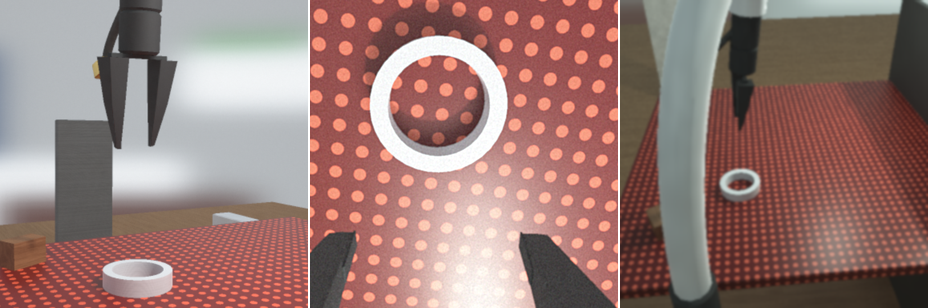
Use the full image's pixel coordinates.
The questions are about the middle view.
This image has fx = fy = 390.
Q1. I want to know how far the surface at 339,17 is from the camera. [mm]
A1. 279mm

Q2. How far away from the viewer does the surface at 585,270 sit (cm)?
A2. 37.2cm

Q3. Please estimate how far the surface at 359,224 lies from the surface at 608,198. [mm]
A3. 219mm

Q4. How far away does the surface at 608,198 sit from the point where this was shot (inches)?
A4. 13.8in

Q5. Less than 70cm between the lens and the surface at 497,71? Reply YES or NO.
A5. YES

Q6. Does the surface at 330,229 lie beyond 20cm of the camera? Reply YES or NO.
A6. YES

